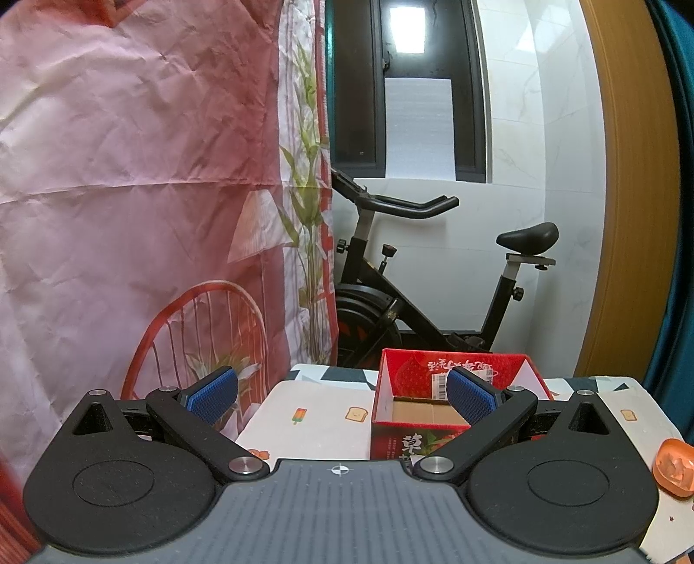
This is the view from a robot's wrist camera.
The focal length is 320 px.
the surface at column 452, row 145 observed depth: 1.37 m.
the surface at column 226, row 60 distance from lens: 0.40 m.
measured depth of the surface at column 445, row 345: 1.22 m.
